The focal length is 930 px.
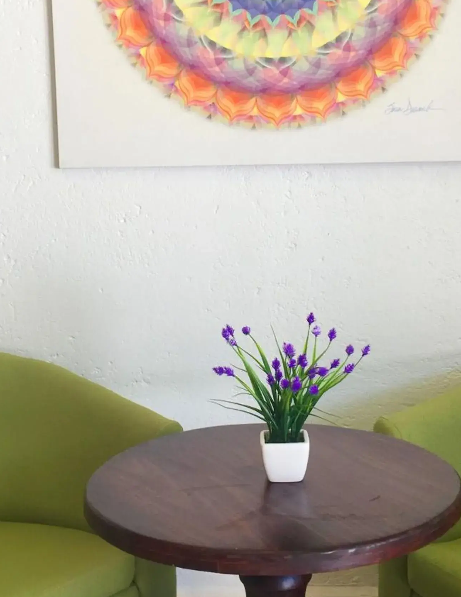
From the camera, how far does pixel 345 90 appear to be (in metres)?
2.36

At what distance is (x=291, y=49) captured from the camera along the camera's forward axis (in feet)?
7.74

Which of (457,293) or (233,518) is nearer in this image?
(233,518)

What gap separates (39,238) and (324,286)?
0.77 m

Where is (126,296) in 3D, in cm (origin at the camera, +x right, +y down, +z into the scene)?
(-28, -1, 252)

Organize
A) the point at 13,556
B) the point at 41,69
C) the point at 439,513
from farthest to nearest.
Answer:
the point at 41,69 → the point at 13,556 → the point at 439,513

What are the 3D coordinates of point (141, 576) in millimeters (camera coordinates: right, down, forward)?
(-196, 615, 2100)

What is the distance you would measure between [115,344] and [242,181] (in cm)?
56

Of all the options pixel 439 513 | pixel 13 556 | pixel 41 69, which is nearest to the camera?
pixel 439 513

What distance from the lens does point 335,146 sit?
7.83 feet

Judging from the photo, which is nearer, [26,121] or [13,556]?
[13,556]

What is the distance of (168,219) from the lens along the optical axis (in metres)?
2.48

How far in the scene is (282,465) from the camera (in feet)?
5.81

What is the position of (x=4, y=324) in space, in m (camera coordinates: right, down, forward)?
(-0.61, 0.07, 2.56)

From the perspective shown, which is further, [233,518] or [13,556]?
[13,556]

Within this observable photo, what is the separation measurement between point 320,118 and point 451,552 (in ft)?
3.63

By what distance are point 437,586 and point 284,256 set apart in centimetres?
93

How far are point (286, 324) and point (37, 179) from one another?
770 millimetres

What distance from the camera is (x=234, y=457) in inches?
76.5

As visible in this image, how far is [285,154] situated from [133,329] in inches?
24.7

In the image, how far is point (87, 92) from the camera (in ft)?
7.89

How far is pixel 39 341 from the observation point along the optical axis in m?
2.56

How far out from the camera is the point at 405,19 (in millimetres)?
2322
